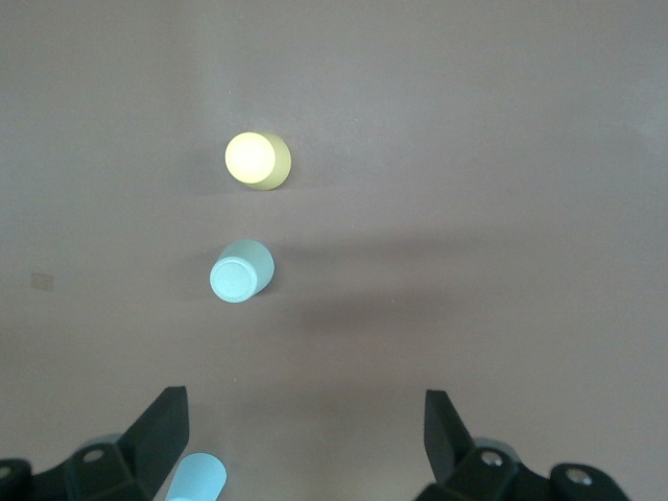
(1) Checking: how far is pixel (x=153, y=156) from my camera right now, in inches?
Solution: Approximately 20.9 inches
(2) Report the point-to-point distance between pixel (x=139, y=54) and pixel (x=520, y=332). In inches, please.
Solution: Approximately 24.9 inches
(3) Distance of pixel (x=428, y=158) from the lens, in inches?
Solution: Approximately 20.9 inches
